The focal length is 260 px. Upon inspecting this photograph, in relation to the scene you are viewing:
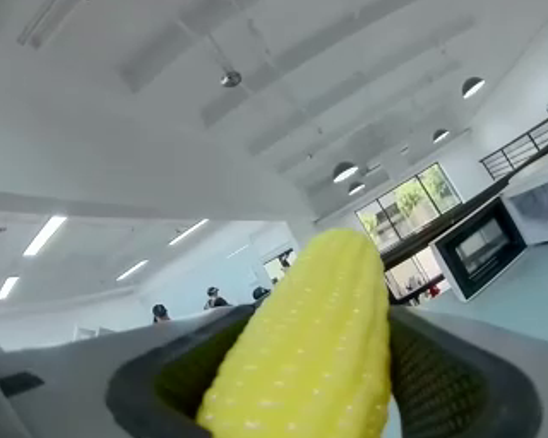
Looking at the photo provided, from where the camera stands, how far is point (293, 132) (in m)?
4.805

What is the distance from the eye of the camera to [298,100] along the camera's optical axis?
4154mm

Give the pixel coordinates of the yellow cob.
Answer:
(302, 416)

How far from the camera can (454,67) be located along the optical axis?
4475 mm

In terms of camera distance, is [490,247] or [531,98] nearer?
[490,247]

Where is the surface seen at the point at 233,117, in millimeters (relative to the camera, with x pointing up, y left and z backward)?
(1579, 671, -3910)

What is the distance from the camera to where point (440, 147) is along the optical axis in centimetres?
644.4

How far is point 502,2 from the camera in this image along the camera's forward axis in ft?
8.126

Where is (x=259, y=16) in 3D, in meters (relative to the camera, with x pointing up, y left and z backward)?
(2.228, 0.250, -2.384)

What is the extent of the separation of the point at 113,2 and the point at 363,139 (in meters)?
5.901

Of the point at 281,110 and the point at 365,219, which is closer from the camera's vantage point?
the point at 281,110

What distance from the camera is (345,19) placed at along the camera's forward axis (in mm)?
2795

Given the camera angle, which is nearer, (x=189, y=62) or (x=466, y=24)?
(x=189, y=62)

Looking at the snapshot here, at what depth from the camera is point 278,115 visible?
14.347ft

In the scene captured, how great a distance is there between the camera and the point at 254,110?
3.947 meters

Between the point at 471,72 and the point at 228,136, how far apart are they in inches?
235.50

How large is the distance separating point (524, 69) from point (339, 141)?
14.425 feet

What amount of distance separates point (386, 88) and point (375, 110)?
0.682m
